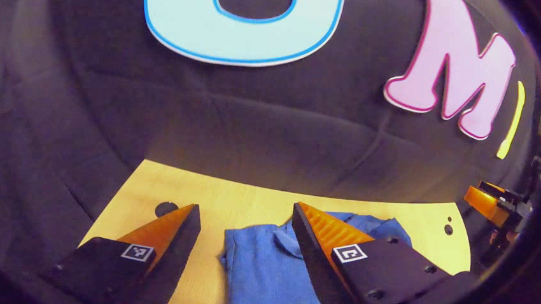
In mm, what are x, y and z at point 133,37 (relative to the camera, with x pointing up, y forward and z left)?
(175, 185, 179)

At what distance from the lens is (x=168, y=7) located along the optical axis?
0.16 metres

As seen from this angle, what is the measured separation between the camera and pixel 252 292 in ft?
0.86

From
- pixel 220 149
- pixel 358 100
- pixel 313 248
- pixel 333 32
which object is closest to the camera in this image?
pixel 313 248

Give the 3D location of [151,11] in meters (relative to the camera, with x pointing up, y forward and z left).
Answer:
(0.196, 0.158, 0.140)

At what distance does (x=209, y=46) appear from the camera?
201 millimetres

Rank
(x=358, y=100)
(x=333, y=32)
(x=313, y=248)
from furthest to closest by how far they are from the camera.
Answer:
(x=358, y=100) → (x=333, y=32) → (x=313, y=248)

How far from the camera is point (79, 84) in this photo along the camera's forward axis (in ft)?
0.77

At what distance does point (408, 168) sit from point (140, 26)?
1.689 feet

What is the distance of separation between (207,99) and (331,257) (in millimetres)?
251

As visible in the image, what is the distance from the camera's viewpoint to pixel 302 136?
0.29m

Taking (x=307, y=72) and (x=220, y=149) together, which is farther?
(x=220, y=149)

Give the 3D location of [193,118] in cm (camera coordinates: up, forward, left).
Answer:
(5.6, 28.3, 11.5)

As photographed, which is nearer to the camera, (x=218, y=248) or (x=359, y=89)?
(x=359, y=89)

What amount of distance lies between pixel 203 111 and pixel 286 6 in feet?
0.64

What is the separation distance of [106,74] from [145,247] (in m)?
0.32

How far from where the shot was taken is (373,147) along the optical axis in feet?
0.98

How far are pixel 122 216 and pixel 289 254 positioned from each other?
354mm

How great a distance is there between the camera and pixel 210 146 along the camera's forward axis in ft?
1.06

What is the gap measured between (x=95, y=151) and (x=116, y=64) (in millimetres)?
302

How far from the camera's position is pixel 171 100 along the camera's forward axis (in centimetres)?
26.1

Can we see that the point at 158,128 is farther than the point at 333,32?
Yes

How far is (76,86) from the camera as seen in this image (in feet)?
0.77
